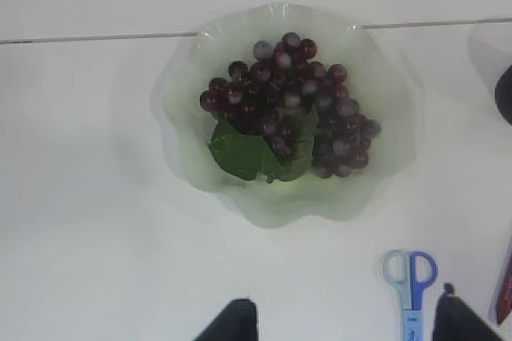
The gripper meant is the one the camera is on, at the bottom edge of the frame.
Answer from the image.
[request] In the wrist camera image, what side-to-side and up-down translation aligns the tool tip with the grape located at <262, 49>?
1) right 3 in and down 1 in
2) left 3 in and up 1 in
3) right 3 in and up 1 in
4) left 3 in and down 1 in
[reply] 2
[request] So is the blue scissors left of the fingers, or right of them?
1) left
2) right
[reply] 2
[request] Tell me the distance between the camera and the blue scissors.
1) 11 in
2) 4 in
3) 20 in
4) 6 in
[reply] 3
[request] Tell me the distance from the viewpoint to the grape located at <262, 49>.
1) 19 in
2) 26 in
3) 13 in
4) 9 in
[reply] 1
